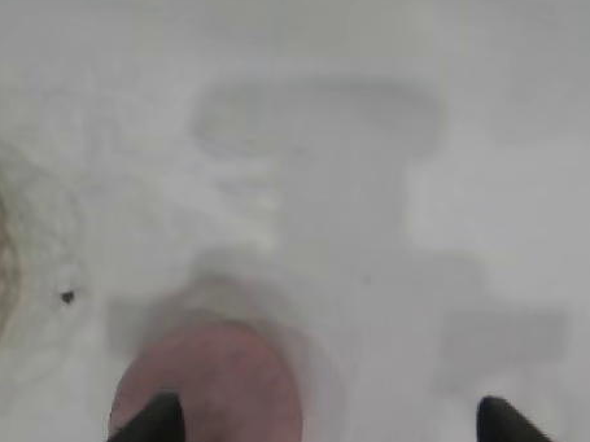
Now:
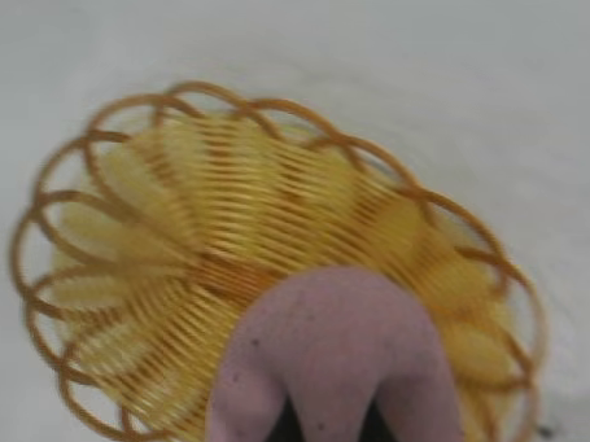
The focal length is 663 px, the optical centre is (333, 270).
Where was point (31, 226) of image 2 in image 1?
out of view
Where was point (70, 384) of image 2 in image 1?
out of view
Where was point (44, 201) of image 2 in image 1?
out of view
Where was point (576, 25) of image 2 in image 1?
out of view
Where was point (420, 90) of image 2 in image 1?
out of view
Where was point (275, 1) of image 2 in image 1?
out of view
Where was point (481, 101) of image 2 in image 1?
out of view
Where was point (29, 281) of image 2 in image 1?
out of view
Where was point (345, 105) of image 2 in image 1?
out of view
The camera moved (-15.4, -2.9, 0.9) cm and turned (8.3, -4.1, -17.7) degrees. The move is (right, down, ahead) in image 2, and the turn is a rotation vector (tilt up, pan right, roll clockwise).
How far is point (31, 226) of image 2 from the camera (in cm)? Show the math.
Match in image 1: out of view, so can't triangulate
Depth by eye: about 26.0 cm
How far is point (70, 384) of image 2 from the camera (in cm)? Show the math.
Match in image 1: out of view, so can't triangulate
Depth by eye: about 25.1 cm
